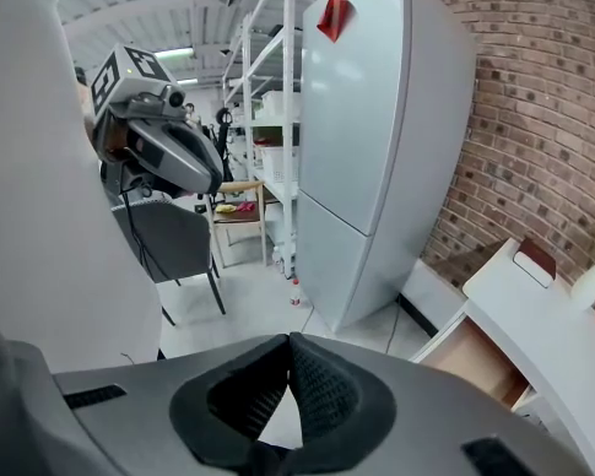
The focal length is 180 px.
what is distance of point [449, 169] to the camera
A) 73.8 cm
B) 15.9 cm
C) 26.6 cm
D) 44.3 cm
A)
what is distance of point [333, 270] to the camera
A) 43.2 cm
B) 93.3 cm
B)
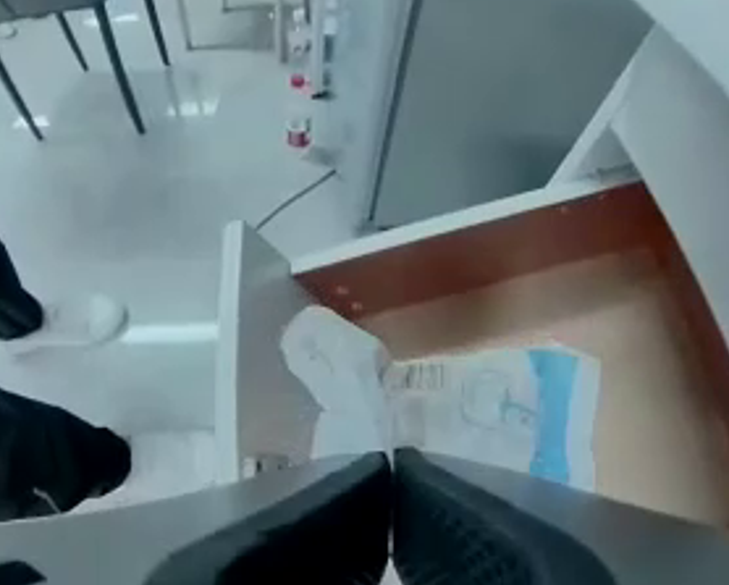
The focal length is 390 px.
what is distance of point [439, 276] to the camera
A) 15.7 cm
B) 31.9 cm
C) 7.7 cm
B)
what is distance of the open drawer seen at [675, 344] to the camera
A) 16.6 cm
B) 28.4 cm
B)
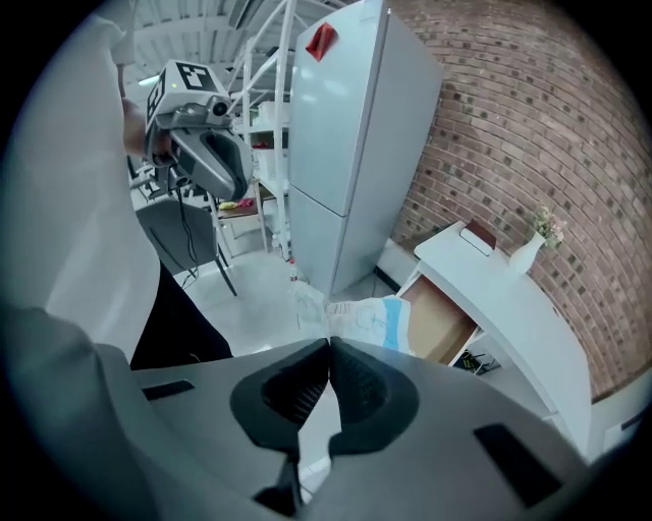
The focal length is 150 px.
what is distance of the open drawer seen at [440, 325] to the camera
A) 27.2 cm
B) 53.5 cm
B)
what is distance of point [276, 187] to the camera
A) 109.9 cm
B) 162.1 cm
A)
